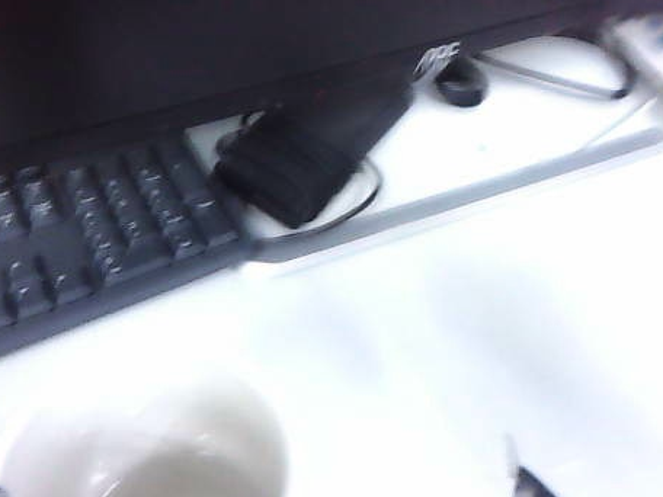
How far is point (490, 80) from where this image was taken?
0.530 meters

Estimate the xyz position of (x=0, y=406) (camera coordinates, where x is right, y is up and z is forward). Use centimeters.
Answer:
(-16.2, -7.7, 32.5)

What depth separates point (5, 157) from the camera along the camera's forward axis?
0.313 m

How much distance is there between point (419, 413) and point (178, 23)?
22.1cm

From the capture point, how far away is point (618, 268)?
406mm

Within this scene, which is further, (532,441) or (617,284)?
(617,284)

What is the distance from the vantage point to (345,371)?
1.144 ft

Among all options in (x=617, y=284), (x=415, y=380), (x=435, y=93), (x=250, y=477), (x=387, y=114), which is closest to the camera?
(x=250, y=477)

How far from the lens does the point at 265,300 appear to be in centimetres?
37.6

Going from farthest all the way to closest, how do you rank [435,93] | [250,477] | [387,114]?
[435,93] > [387,114] > [250,477]

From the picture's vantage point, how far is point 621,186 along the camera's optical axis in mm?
453

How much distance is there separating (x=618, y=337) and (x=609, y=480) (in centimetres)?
8.6

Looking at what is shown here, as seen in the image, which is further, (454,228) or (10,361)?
(454,228)

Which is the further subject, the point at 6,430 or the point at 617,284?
the point at 617,284

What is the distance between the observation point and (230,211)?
382mm

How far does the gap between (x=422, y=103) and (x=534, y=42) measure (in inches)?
5.53

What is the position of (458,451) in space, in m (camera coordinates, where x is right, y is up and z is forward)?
(0.061, -0.098, 0.323)

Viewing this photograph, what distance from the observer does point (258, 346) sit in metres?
0.355

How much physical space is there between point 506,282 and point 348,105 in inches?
6.24

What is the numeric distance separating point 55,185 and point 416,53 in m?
0.224

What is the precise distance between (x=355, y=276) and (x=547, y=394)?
12.2 cm

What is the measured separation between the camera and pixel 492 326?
1.222 feet

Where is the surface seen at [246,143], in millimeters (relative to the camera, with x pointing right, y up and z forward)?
(-53, 66, 407)
